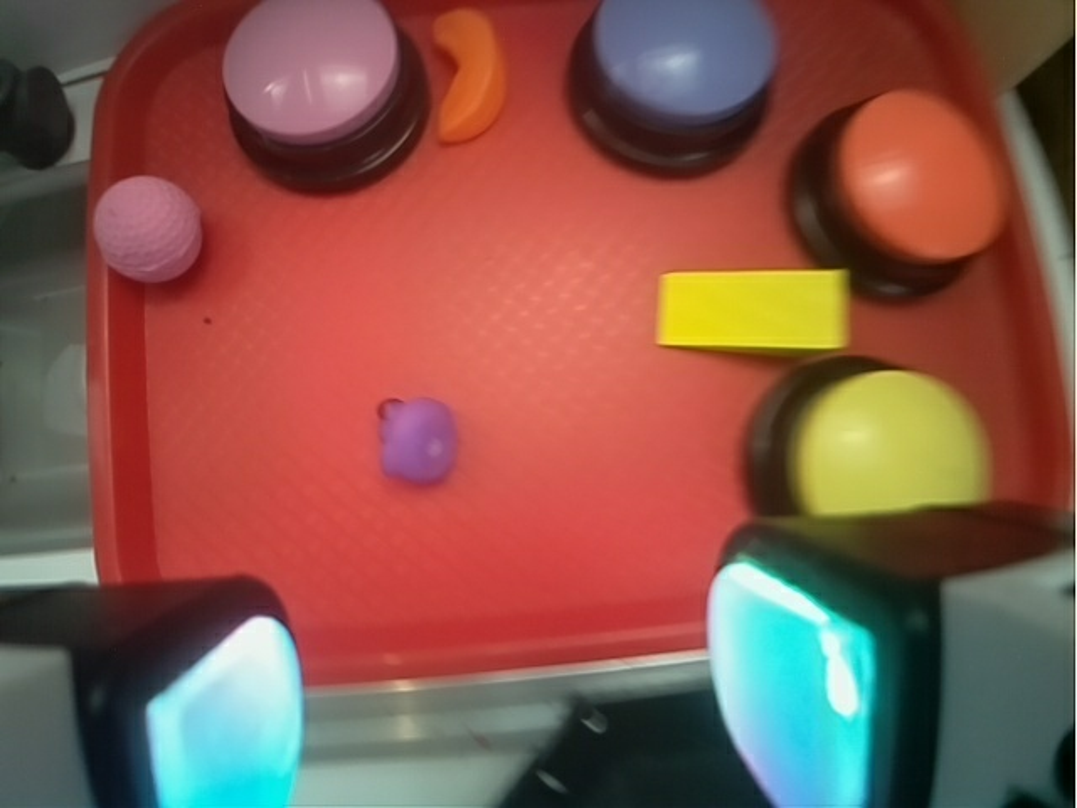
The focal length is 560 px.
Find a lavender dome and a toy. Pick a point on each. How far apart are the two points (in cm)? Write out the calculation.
Lavender dome: pixel (312, 68), depth ~ 20.5 cm
Toy: pixel (416, 440), depth ~ 20.1 cm
Offset across the image ~ 14.8 cm
Depth offset = 20.5 - 20.1 = 0.4 cm
Distance = sqrt(offset across the image**2 + depth offset**2) = sqrt(14.8**2 + 0.4**2) = 14.8 cm
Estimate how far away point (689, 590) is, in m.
0.217
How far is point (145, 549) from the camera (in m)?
0.217
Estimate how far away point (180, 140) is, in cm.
23.7
